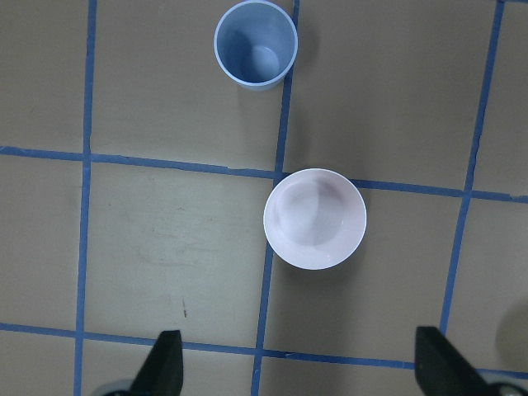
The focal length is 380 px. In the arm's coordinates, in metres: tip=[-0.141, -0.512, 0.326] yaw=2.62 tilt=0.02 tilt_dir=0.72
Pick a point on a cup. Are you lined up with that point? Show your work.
Cup: at (256, 35)
Going straight down, the gripper lands at: (277, 212)
Offset right in the picture ~ -0.025 m
Offset up in the picture ~ 0.210 m
Picture right, in the arm's axes = (cos(yaw), sin(yaw)) = (cos(2.62), sin(2.62)) = (-0.867, 0.498)
Picture up, in the arm's axes = (-sin(yaw), cos(yaw)) = (-0.498, -0.867)
Move = offset right * picture right + offset up * picture up = -0.025 * (-0.867, 0.498) + 0.210 * (-0.498, -0.867) = (-0.083, -0.195) m
New position = tip + move = (-0.141, -0.512) + (-0.083, -0.195) = (-0.224, -0.707) m
Distance to move = sqrt((-0.083)**2 + (-0.195)**2) = 0.212 m
Lined up (within 0.02 m)? 0.212 >= 0.02, so no
